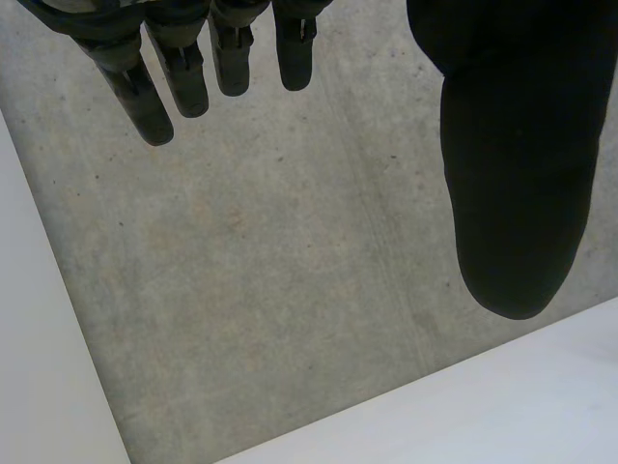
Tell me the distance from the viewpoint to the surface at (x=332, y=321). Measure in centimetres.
It's roughly 72.0 centimetres from the lens.
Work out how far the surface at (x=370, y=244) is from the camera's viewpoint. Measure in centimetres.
It's about 72.8 centimetres away.
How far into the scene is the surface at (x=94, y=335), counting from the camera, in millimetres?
Close to 670 millimetres.
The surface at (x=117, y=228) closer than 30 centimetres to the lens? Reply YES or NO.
NO
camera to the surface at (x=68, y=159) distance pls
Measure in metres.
I'd estimate 0.664 metres.
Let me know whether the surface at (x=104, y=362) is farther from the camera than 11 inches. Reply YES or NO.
YES
